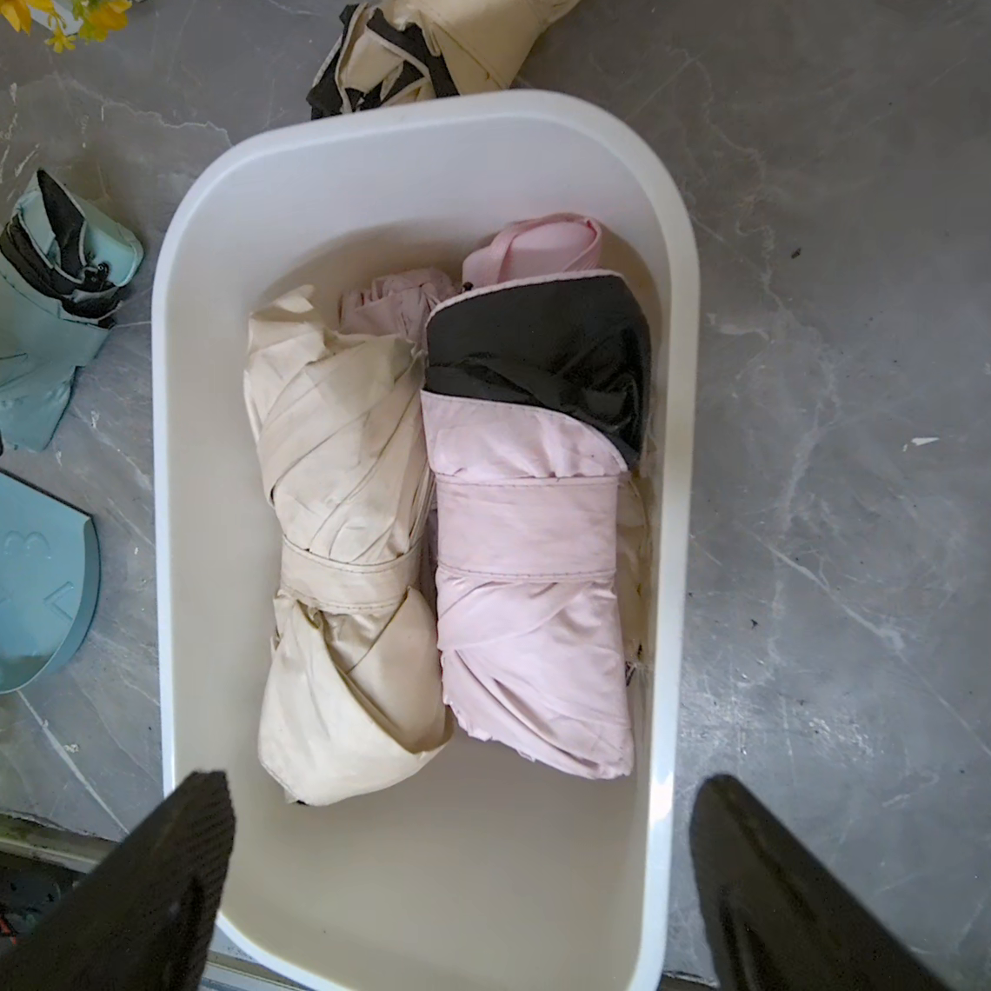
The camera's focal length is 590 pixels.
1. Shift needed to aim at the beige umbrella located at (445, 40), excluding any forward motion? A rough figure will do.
Move the gripper 0 centimeters left and 13 centimeters up.
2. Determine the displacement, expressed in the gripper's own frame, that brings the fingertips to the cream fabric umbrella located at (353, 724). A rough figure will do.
Using the gripper's own axes, the move from the fingertips to the cream fabric umbrella located at (353, 724) is 3 centimeters left, 8 centimeters down and 8 centimeters forward.
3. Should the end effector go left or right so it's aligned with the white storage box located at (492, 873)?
It's right for the white storage box.
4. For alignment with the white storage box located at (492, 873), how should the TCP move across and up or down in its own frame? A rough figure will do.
To line the gripper up with the white storage box located at (492, 873) in its own frame, it should move 2 centimeters right and 13 centimeters down.
